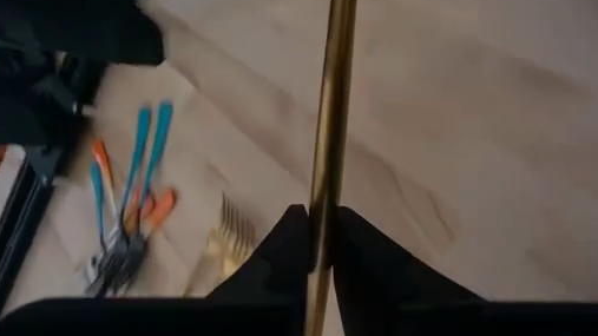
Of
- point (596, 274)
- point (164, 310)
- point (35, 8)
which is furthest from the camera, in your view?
point (596, 274)

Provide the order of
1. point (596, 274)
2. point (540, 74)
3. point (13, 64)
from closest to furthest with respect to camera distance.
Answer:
point (596, 274) → point (540, 74) → point (13, 64)

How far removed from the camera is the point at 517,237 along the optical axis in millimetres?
212

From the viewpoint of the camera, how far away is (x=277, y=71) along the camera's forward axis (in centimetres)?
31.6

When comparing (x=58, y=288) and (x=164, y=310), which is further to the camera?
(x=58, y=288)

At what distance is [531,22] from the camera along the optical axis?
21.7cm

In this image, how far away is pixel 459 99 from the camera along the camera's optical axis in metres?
0.235

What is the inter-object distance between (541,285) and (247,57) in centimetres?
27.2

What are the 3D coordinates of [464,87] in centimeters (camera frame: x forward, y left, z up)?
(23.4, -10.1, 4.9)

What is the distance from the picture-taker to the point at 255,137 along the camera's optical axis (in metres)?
0.322

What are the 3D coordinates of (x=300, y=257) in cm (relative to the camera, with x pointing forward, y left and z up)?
(7.3, 0.0, -1.7)

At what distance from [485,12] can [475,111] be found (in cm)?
6.1

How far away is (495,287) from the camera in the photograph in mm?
215

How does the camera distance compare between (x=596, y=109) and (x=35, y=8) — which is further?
(x=596, y=109)

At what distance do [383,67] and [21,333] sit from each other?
259 millimetres

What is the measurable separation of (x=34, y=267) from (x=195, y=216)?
1.094ft

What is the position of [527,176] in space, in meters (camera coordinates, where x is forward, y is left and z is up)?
(0.212, -0.126, -0.005)

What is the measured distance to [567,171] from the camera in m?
0.202

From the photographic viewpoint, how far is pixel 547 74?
0.691 ft

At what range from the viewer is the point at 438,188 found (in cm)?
23.7

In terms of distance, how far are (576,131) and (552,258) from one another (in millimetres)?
68

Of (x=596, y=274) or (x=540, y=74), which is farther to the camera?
(x=540, y=74)

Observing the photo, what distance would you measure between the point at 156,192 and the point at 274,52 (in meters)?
0.188
